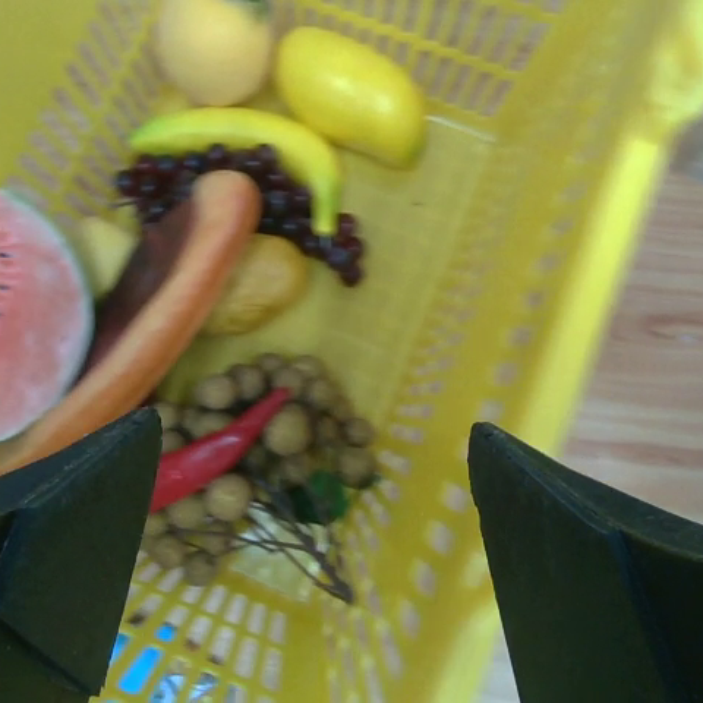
If the image is read out row by row starting from the top, is the yellow fruit at (343, 88) reached before the food at (2, 358)?
yes
If the aim is to nudge the yellow fruit at (343, 88) so it ends up nearer the food at (2, 358), should the gripper contact the yellow fruit at (343, 88) on its right or left side from the camera's perspective?
right
Suppose the food at (2, 358) gets flicked horizontally so it leaves the picture as soon as possible. Does it go right or left?
left
With a dark bar growing down from the image's top, would the yellow fruit at (343, 88) stay uncovered longer than the food at (2, 358)?
no
